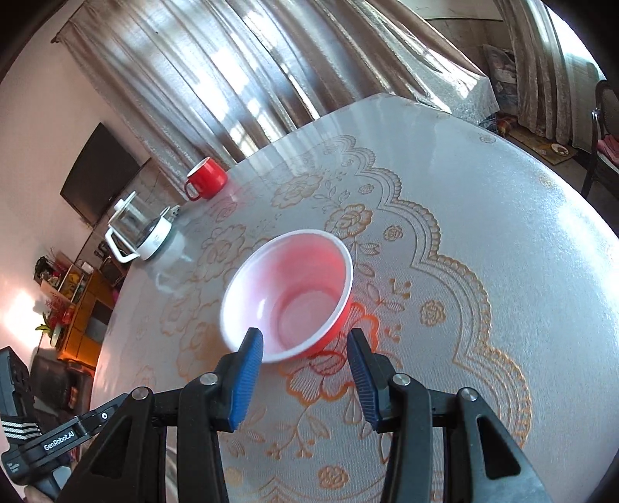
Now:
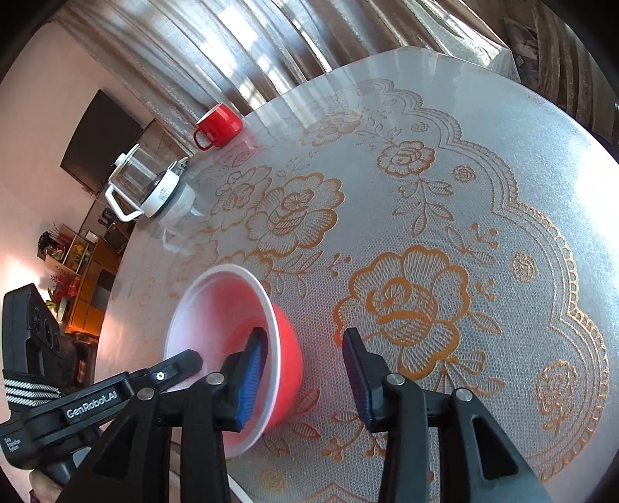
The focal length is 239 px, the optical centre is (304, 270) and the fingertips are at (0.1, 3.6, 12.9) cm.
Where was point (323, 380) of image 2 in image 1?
[269, 399]
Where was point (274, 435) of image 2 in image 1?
[235, 439]
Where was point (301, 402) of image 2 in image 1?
[253, 415]
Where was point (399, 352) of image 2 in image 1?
[321, 381]
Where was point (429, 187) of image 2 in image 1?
[361, 248]
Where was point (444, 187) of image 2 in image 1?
[373, 248]
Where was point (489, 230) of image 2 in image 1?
[405, 283]
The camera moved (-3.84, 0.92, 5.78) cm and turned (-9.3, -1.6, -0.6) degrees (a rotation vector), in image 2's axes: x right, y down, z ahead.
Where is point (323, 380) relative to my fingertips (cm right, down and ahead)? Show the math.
Match in image 1: (269, 399)
Lens distortion: too large to triangulate
Depth ~ 14.0 cm
Right of the camera ~ 1.2 cm
Down from the camera ~ 7.0 cm
Offset = (right, down, depth) - fingertips = (1.2, 7.0, 14.0) - (0.1, 3.6, 12.9) = (1.1, 3.4, 1.1) cm
Between the fingers? no
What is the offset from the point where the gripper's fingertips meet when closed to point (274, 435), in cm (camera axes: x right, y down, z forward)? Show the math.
Match in image 1: (235, 439)
Lens distortion: too large to triangulate
Depth ~ 13.6 cm
Right of the camera ~ -2.1 cm
Down from the camera ~ 11.5 cm
Offset = (right, down, depth) - fingertips = (-2.1, 11.5, 13.6) - (0.1, 3.6, 12.9) = (-2.2, 7.9, 0.7) cm
Between the fingers? no
